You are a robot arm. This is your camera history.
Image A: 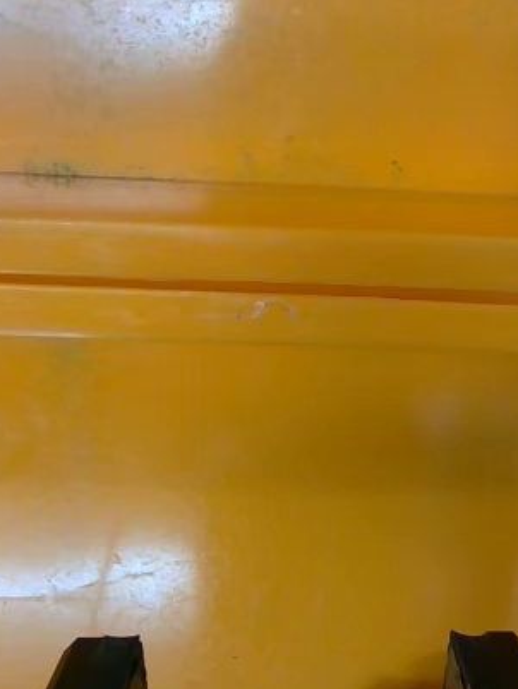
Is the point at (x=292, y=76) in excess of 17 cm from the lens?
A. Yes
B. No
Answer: A
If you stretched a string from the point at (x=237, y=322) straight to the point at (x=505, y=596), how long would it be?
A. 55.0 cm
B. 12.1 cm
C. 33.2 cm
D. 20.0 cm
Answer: D
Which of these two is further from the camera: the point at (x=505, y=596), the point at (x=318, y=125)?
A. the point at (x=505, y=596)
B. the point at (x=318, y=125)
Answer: A
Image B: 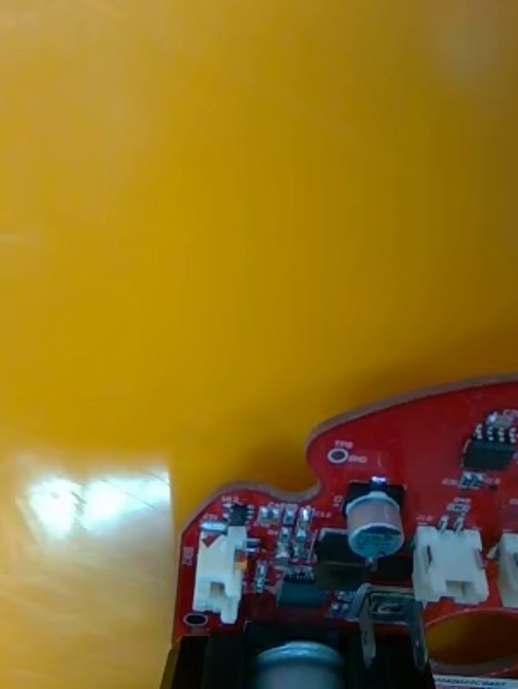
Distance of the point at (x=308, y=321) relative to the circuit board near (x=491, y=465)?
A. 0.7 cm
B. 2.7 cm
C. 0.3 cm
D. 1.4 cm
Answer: B
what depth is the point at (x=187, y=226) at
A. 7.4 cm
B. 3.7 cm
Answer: A
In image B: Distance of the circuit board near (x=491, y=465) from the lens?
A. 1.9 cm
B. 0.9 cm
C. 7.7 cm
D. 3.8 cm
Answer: C
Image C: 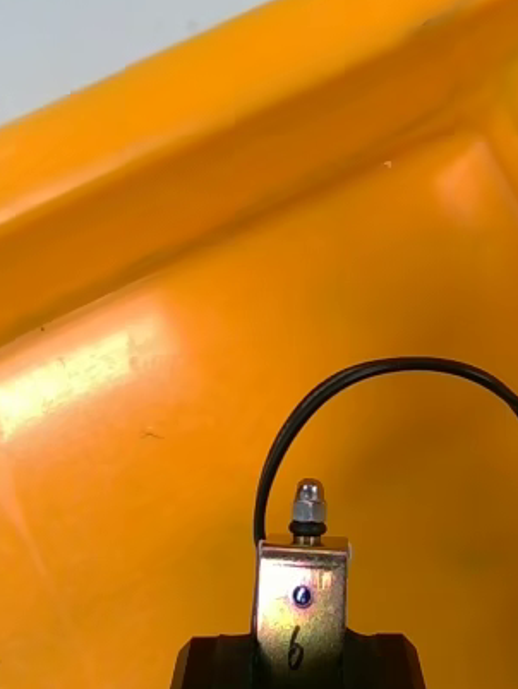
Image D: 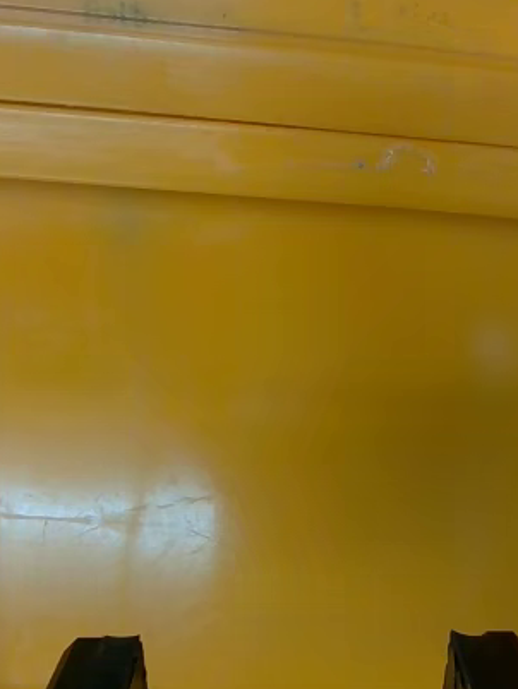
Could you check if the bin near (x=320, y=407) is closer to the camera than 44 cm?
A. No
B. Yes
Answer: B
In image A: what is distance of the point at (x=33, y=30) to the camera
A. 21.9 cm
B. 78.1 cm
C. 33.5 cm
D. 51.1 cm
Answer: A
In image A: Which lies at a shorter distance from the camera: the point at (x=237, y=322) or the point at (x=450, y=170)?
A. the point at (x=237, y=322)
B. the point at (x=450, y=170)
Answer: A
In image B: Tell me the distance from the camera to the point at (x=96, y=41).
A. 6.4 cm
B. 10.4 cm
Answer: A
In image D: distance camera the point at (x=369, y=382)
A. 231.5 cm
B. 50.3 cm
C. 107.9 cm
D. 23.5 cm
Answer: D
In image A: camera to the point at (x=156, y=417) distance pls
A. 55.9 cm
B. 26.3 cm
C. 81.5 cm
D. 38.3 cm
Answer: B
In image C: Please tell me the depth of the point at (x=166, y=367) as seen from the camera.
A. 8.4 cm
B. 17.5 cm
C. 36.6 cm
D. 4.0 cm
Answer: B
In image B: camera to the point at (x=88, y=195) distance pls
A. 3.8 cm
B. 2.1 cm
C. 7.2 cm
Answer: C
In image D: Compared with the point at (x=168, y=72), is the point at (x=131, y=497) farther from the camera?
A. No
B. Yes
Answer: B
